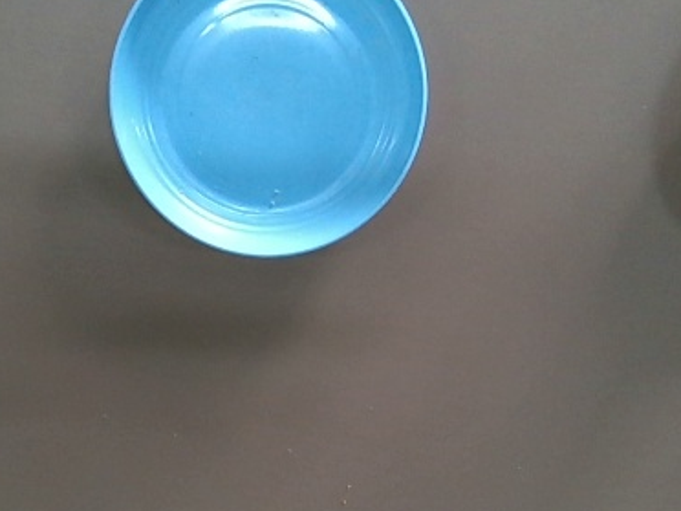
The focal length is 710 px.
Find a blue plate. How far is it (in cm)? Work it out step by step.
Pixel: (271, 86)
Opposite edges: (110, 92), (427, 92)
Size in the image = 427 − 110 = 317 px
Actual size ≈ 19.8 cm
Distance from the camera = focal length × actual size / size in the image = 710 × 19.8 / 317 = 44.3 cm
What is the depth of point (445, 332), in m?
0.54
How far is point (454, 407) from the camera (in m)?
0.56
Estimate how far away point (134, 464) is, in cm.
56.4
